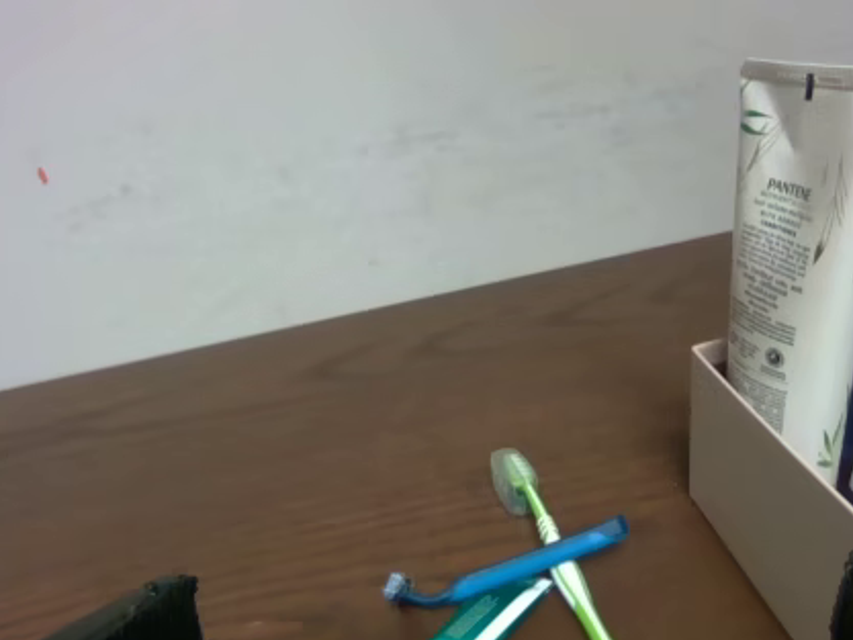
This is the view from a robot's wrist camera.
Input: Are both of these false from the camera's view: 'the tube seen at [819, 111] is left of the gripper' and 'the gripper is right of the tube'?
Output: Yes
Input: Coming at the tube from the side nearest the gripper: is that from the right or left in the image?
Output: Left
